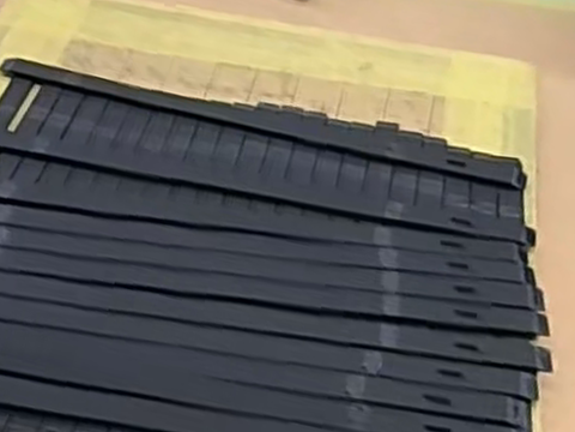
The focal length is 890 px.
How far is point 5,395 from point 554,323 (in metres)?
0.293

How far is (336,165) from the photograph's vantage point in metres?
0.568

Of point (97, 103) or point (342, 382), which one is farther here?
point (97, 103)

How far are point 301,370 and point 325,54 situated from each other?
29.3 centimetres

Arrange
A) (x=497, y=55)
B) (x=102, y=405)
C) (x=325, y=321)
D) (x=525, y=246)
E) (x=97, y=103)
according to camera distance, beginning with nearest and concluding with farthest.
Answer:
(x=102, y=405), (x=325, y=321), (x=525, y=246), (x=97, y=103), (x=497, y=55)

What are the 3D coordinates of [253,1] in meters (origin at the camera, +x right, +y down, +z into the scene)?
(-0.028, -0.171, 0.719)

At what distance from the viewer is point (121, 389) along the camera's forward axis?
1.410ft

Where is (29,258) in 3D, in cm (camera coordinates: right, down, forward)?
(-14.4, 2.4, 48.6)

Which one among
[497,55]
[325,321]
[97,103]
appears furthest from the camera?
[497,55]

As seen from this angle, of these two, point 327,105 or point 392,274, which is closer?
point 392,274

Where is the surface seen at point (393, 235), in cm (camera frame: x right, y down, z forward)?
(6.1, 1.2, 52.3)

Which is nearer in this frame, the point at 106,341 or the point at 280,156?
the point at 106,341

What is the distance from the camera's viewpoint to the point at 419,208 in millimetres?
543

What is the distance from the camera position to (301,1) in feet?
2.372

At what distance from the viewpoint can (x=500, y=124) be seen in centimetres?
61.0

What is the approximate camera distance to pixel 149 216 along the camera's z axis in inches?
20.63

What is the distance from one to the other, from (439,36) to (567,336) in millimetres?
294

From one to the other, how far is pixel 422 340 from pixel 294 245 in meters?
0.097

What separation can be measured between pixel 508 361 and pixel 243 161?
20.6 cm

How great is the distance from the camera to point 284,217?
0.530 metres

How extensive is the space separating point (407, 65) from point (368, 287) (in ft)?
0.736

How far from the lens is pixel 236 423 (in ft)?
1.384

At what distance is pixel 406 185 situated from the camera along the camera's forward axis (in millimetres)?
558
